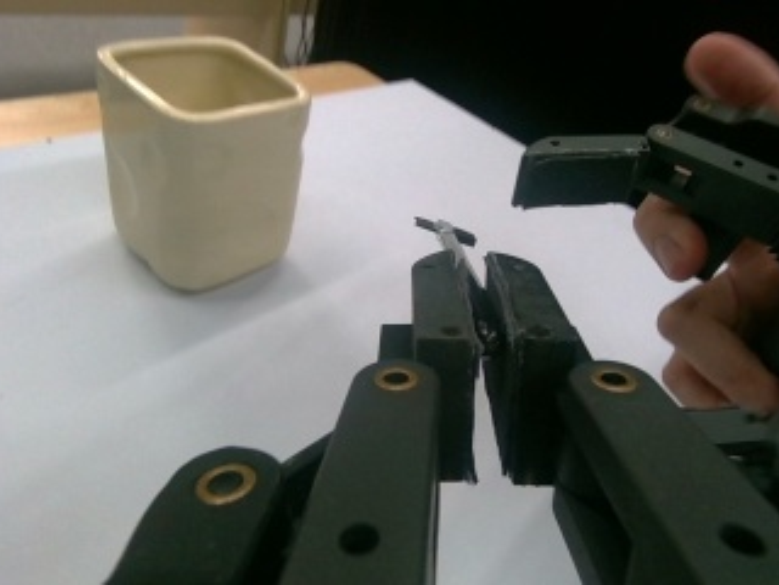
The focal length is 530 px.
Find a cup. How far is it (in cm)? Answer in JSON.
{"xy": [205, 137], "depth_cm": 22.9}
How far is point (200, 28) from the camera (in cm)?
159.7
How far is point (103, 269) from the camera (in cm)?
29.0
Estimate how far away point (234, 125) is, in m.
0.236
